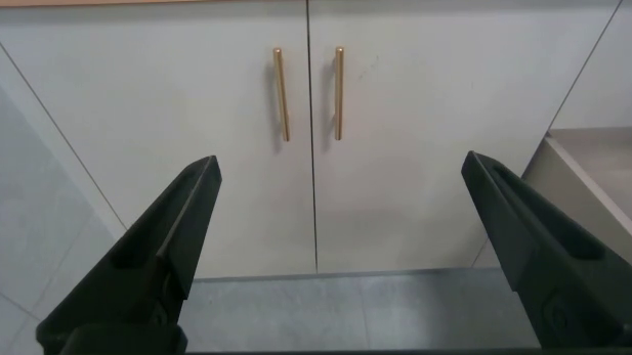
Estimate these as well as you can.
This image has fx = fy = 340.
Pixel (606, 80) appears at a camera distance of 495 mm.
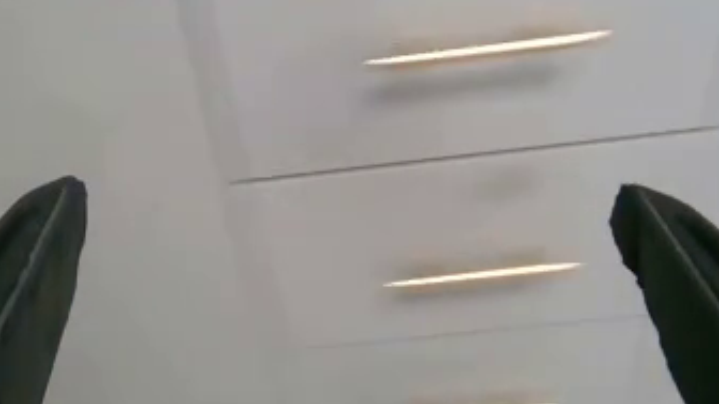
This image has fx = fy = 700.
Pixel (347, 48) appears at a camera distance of 518 mm.
